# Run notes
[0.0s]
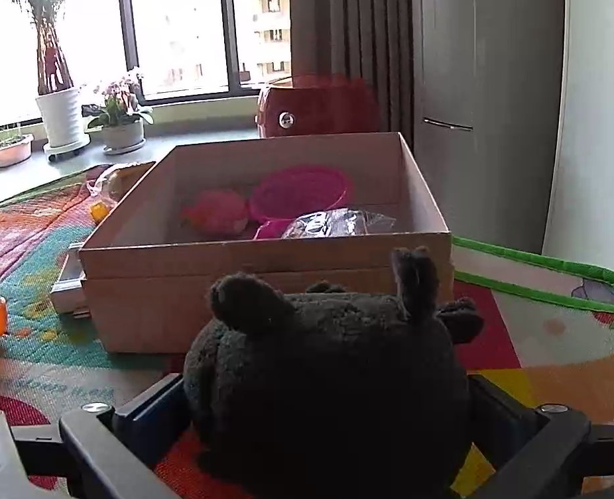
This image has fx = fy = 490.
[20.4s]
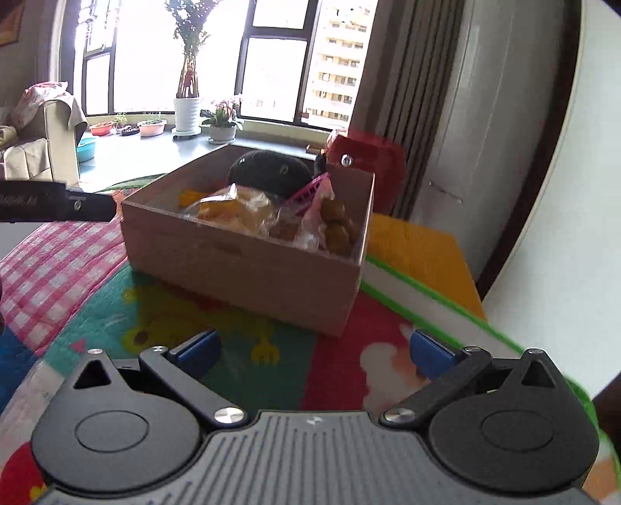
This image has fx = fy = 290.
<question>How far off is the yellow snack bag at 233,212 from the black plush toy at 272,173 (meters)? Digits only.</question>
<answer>0.084</answer>
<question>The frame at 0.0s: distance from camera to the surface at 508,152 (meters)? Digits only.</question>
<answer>0.966</answer>
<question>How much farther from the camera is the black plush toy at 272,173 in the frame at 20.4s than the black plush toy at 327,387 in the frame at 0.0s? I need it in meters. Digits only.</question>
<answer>0.191</answer>
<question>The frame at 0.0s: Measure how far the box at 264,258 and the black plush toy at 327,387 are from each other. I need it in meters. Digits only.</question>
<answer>0.152</answer>
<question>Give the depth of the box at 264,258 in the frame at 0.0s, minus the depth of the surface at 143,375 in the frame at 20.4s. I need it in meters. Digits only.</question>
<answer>0.168</answer>
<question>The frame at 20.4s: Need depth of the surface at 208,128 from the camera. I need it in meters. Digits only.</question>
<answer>2.453</answer>
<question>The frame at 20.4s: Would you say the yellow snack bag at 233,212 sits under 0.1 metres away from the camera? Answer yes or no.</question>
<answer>No.</answer>
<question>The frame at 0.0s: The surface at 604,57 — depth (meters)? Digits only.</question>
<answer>0.530</answer>
